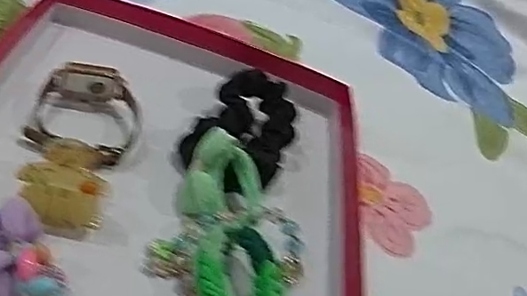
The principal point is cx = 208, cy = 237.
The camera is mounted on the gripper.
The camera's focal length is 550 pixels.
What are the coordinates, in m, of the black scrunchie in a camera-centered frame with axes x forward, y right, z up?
(0.305, 0.043, 0.048)

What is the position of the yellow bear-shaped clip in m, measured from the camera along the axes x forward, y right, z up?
(0.232, -0.054, 0.016)

